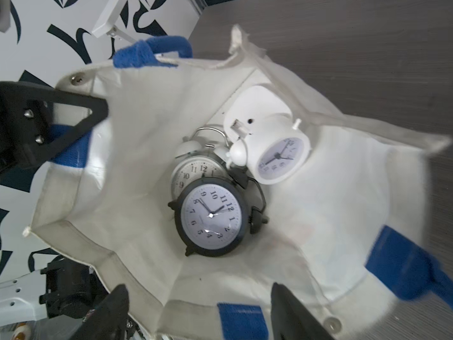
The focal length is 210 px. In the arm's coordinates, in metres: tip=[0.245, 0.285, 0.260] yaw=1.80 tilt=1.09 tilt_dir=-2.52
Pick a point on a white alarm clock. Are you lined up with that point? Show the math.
White alarm clock: pixel (278, 153)
Spot straight below the gripper: (320, 295)
Offset right in the image ~ 0.009 m, ignoring height (the point only appears left of the landing spot because of the viewpoint)
Offset up in the image ~ 0.131 m
Image right, in the arm's axes = (cos(yaw), sin(yaw)) = (cos(1.80), sin(1.80)) = (-0.227, 0.974)
Image up, in the arm's axes = (-sin(yaw), cos(yaw)) = (-0.974, -0.227)
Move = offset right * image right + offset up * image up = 0.009 * (-0.227, 0.974) + 0.131 * (-0.974, -0.227) = (-0.130, -0.021) m
New position = tip + move = (0.245, 0.285) + (-0.130, -0.021) = (0.115, 0.264) m
Distance to move = sqrt((-0.130)**2 + (-0.021)**2) = 0.132 m
Lined up (within 0.02 m)? 0.132 >= 0.02, so no
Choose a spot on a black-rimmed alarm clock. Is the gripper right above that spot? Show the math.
Black-rimmed alarm clock: pixel (211, 215)
Spot straight below the gripper: (320, 295)
Offset right in the image ~ -0.095 m
Offset up in the image ~ 0.088 m
Image right, in the arm's axes = (cos(yaw), sin(yaw)) = (cos(1.80), sin(1.80)) = (-0.227, 0.974)
Image up, in the arm's axes = (-sin(yaw), cos(yaw)) = (-0.974, -0.227)
Move = offset right * image right + offset up * image up = -0.095 * (-0.227, 0.974) + 0.088 * (-0.974, -0.227) = (-0.064, -0.113) m
New position = tip + move = (0.245, 0.285) + (-0.064, -0.113) = (0.181, 0.172) m
Distance to move = sqrt((-0.064)**2 + (-0.113)**2) = 0.130 m
Lined up (within 0.02 m)? 0.130 >= 0.02, so no
